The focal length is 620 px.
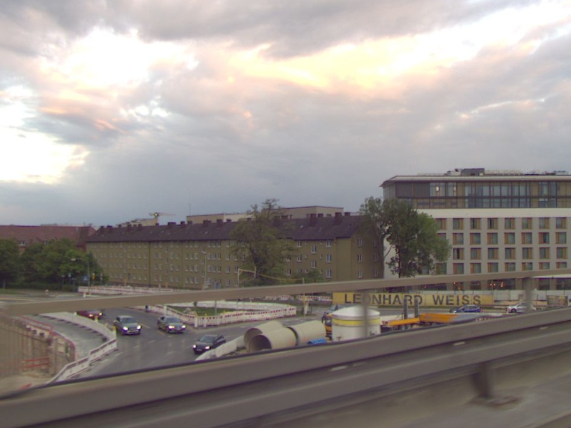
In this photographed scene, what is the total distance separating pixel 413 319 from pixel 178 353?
28.6 meters

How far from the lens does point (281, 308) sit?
77.8 meters

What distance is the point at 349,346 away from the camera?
2997 cm

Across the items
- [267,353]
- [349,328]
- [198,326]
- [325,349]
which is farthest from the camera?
[198,326]

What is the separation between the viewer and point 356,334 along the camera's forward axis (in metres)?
29.9

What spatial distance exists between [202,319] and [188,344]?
36.1 feet

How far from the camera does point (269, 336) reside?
5175 centimetres

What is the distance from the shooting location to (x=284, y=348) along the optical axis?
2097 inches

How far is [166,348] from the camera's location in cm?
5629

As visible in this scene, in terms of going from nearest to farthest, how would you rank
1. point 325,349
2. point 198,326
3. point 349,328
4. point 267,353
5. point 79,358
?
point 349,328 < point 267,353 < point 79,358 < point 325,349 < point 198,326

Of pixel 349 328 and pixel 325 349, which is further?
pixel 325 349

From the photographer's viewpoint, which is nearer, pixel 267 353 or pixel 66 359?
pixel 267 353

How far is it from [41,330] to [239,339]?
24684 mm

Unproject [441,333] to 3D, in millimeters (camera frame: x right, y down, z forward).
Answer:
(16698, 12326, 67077)

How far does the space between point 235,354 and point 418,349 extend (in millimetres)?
16695

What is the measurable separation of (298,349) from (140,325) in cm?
2143

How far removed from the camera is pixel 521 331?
67.0m

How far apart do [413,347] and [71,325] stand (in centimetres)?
3782

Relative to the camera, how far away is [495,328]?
229 ft

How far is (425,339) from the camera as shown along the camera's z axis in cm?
6213

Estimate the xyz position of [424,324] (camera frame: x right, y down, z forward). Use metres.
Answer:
(16.31, 12.50, 73.35)

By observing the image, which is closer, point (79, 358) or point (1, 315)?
point (79, 358)

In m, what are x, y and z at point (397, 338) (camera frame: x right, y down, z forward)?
(11.33, 12.14, 63.07)
